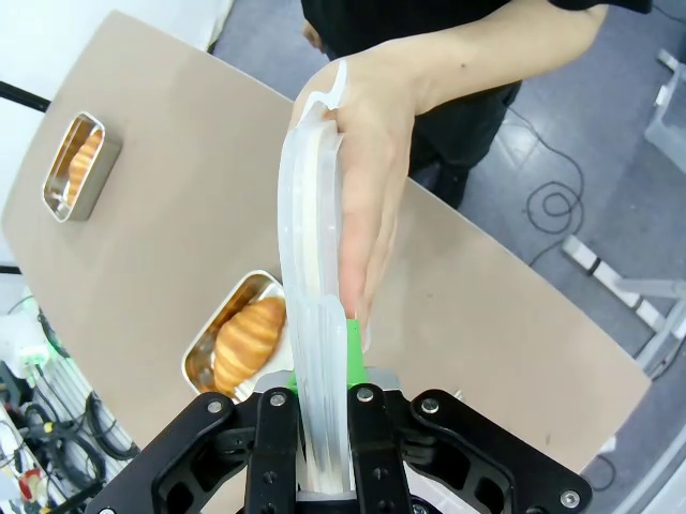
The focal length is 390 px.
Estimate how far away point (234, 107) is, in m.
0.52
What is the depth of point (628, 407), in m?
0.37
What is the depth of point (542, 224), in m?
1.21
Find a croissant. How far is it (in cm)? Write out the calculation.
Position in the image: (247, 343)
Edge pixels: (227, 321), (266, 360)
Size in the image = √((266 - 227)² + (360 - 321)²) = 55 px
Physical size ≈ 6.9 cm
Distance = focal length × physical size / size in the image = 390 × 6.9 / 55 = 48.9 cm
